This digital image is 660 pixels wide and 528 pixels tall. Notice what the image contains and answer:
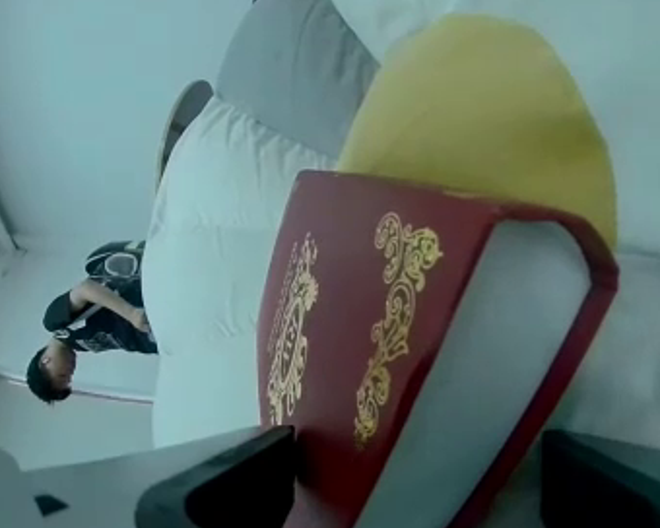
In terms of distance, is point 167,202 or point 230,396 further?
point 167,202

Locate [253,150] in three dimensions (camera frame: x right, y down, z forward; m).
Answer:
(-0.115, -0.164, 0.427)

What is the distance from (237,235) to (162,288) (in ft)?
0.635

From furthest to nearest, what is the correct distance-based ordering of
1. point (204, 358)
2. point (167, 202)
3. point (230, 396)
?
point (167, 202)
point (204, 358)
point (230, 396)

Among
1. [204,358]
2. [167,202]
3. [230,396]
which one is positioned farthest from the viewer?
[167,202]

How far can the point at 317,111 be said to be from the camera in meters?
0.383

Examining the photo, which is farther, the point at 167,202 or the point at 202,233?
the point at 167,202

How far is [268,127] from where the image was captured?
432mm

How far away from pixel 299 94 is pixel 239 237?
0.213 m

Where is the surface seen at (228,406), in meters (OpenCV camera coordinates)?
(-0.129, 0.167, 0.336)

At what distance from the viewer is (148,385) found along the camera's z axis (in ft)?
5.741

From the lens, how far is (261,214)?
1.373 ft

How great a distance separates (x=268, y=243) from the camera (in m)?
0.410

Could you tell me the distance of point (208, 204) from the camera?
0.461 m

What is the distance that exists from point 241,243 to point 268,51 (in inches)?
11.09

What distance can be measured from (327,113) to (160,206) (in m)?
0.369

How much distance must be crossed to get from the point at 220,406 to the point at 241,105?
0.435 meters

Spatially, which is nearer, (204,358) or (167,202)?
(204,358)

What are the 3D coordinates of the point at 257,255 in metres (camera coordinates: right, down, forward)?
(-0.099, -0.012, 0.411)

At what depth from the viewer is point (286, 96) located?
40.0cm

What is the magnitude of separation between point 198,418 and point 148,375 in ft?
5.873

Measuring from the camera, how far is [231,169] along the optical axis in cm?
44.0

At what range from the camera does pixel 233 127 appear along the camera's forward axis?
445 millimetres
